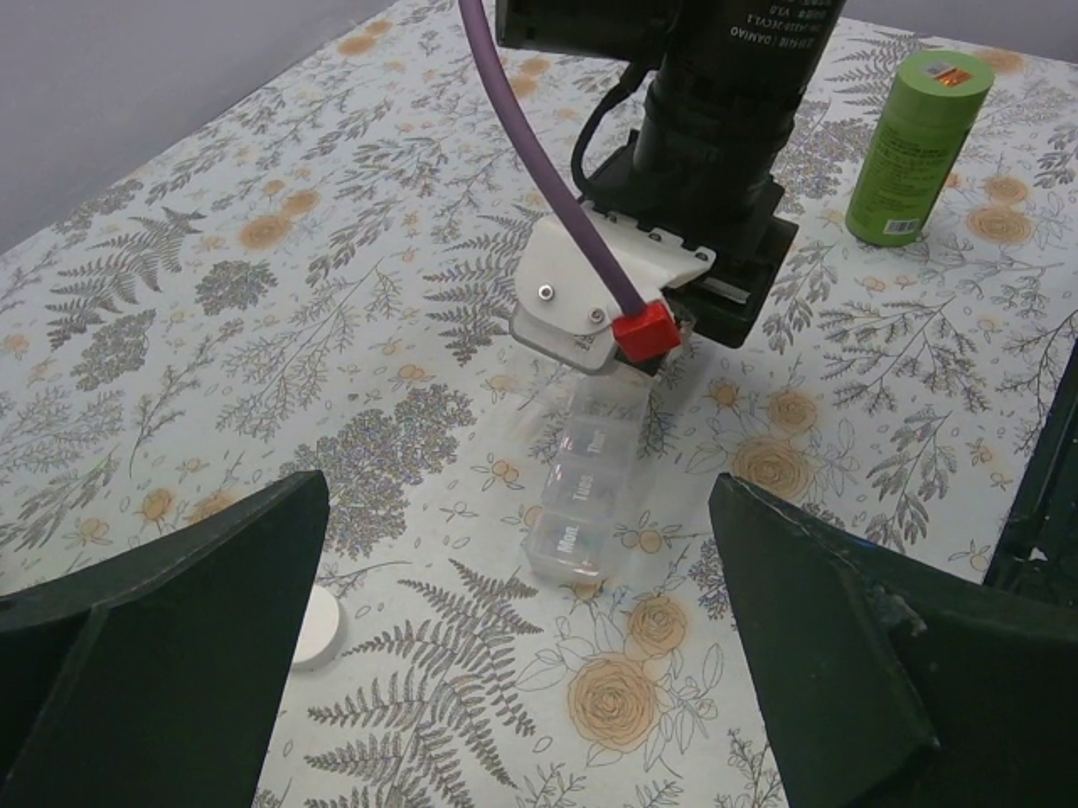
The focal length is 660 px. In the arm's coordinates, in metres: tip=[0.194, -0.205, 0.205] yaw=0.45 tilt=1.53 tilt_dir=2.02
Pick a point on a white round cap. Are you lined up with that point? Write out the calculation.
White round cap: at (315, 647)
Where the gripper would land if lowered vertically: (558, 699)
Offset right in the image ≈ -0.115 m
Offset up in the image ≈ 0.023 m
Image right, in the arm's axes = (cos(yaw), sin(yaw)) = (cos(0.45), sin(0.45)) = (0.900, 0.435)
Image up, in the arm's axes = (-sin(yaw), cos(yaw)) = (-0.435, 0.900)
Move = offset right × image right + offset up × image up = -0.115 × (0.900, 0.435) + 0.023 × (-0.435, 0.900) = (-0.114, -0.029) m
Target = tip + move = (0.194, -0.205) + (-0.114, -0.029) = (0.080, -0.234) m
Distance to move = √((-0.114)² + (-0.029)²) = 0.118 m
Lined up (within 0.02 m)? 0.118 ≥ 0.02, so no
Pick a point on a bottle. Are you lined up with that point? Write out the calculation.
Bottle: at (940, 88)
Where the gripper would land if lowered vertically: (558, 699)
Offset right in the image ≈ 0.223 m
Offset up in the image ≈ 0.284 m
Image right, in the arm's axes = (cos(yaw), sin(yaw)) = (cos(0.45), sin(0.45)) = (0.900, 0.435)
Image up, in the arm's axes = (-sin(yaw), cos(yaw)) = (-0.435, 0.900)
Move = offset right × image right + offset up × image up = 0.223 × (0.900, 0.435) + 0.284 × (-0.435, 0.900) = (0.077, 0.353) m
Target = tip + move = (0.194, -0.205) + (0.077, 0.353) = (0.271, 0.148) m
Distance to move = √(0.077² + 0.353²) = 0.361 m
Lined up (within 0.02 m)? 0.361 ≥ 0.02, so no
